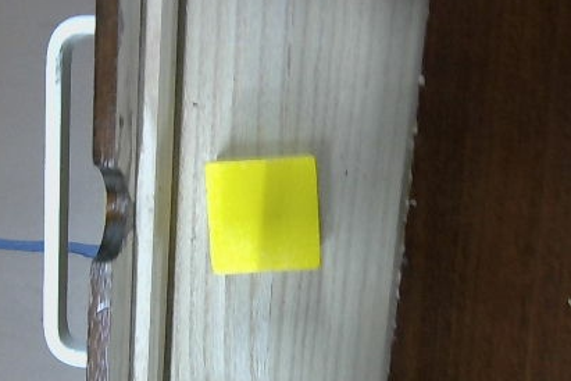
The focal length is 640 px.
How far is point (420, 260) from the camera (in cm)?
24.7
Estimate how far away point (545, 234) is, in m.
0.25
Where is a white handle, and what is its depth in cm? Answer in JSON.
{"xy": [79, 27], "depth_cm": 29.1}
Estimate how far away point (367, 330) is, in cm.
34.1
